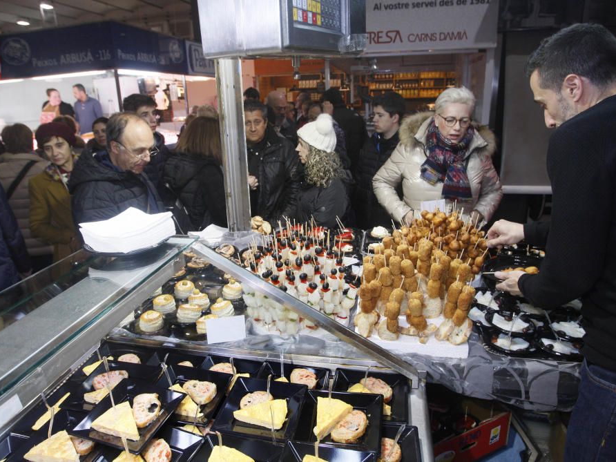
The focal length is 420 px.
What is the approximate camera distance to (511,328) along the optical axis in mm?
2164

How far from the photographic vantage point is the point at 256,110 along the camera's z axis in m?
4.23

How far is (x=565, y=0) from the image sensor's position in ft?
16.3

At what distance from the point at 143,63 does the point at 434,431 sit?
7.36 metres

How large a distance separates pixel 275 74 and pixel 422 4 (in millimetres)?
9328

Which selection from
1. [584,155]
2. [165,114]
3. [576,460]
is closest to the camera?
[584,155]

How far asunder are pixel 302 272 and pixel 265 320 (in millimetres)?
460

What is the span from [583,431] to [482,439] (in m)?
1.03

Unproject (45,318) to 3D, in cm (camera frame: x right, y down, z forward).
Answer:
(-78, 26, 121)

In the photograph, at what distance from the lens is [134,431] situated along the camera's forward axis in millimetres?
1540

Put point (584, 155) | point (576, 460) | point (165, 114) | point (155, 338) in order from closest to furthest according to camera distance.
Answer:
point (584, 155), point (576, 460), point (155, 338), point (165, 114)

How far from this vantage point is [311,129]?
150 inches

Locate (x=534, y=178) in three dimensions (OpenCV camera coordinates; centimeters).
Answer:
(316, -73, 591)

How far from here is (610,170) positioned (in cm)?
152

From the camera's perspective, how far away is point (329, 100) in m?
7.02

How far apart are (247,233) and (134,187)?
0.90 metres

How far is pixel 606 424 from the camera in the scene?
173cm

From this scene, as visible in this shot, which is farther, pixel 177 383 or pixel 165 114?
pixel 165 114

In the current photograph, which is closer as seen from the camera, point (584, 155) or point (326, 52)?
point (584, 155)

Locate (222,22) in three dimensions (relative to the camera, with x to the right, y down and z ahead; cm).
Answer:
(-39, -95, 187)

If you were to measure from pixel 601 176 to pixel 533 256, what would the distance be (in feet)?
5.47

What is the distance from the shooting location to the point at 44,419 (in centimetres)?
166

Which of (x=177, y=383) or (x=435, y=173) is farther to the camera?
(x=435, y=173)
